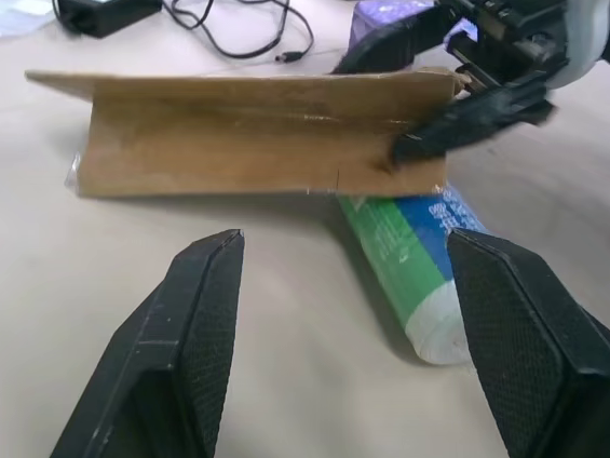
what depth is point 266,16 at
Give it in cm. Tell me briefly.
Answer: 47.4 centimetres, roughly.
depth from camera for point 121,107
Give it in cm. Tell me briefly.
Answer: Approximately 23.8 centimetres.
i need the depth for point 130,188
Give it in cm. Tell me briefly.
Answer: Approximately 22.7 centimetres.
